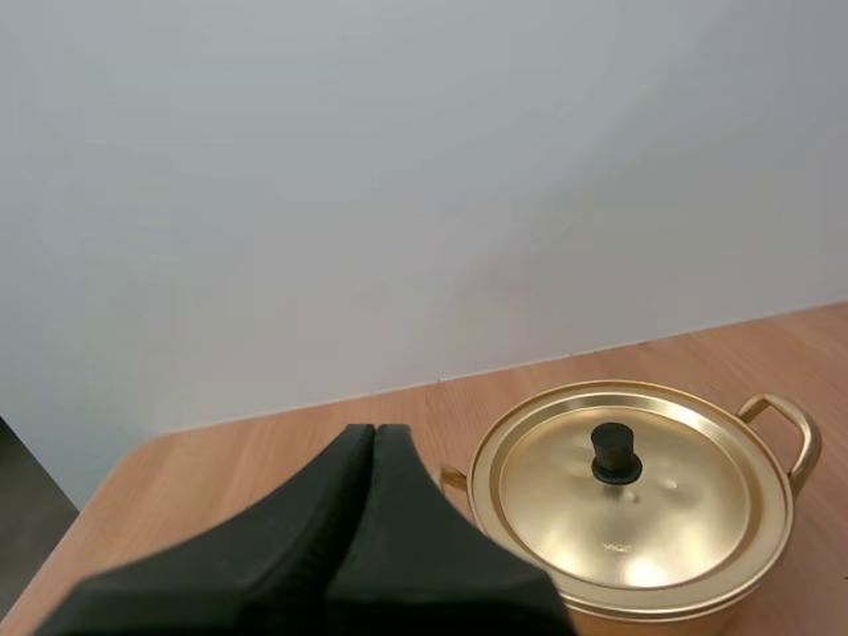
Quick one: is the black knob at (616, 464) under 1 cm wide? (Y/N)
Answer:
N
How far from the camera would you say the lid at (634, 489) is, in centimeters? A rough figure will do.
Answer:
about 27 cm
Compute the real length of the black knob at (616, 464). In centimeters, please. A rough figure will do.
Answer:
about 3 cm
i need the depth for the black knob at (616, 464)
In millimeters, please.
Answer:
about 279 mm
